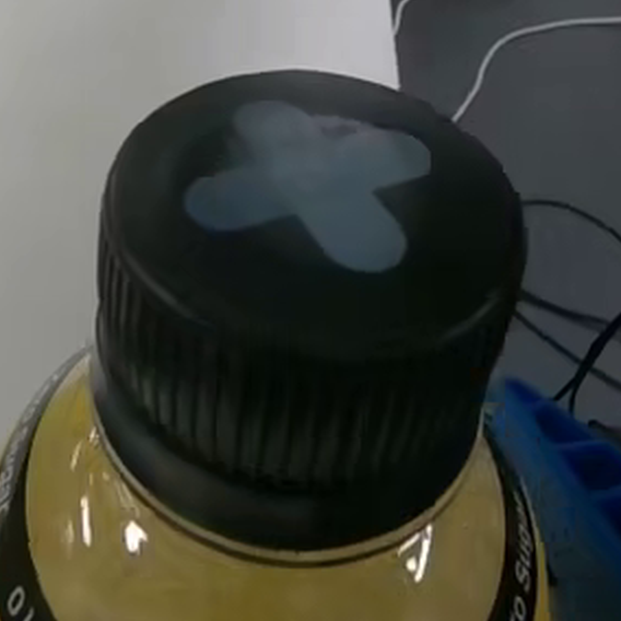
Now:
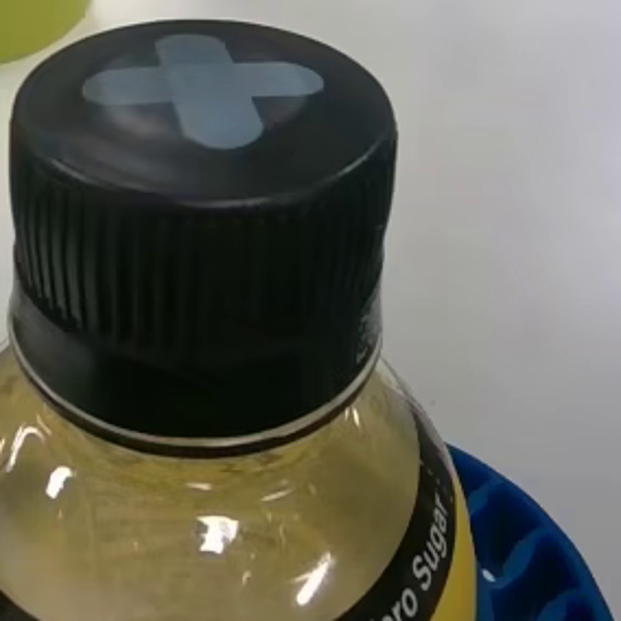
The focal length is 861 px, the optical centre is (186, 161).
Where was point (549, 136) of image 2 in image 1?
[156, 8]
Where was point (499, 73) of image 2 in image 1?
out of view
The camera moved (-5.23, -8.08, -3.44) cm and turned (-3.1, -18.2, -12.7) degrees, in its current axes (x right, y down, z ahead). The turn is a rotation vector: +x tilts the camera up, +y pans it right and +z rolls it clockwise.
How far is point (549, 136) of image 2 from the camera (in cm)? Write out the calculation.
Match in image 1: (156, 8)
Lens distortion: small
With the camera's turn undone = (156, 8) rotated by (3.1, 18.2, 12.7) degrees = (478, -20)
Disparity in y = -20 - 136 = -156 px
Pixels from centre = -20 - 161 = -181 px
Depth = (focal length × move down - pixels from centre × move ahead) / disparity = (861 × (-8.08) - (-181) × (-3.44)) / (-156) = (-6956.88 - 622.64) / (-156) = -7579.52 / (-156) = 48.6 cm
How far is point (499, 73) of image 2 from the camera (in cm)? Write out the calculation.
Match in image 1: out of view, so can't triangulate
Depth ≈ 52.7 cm
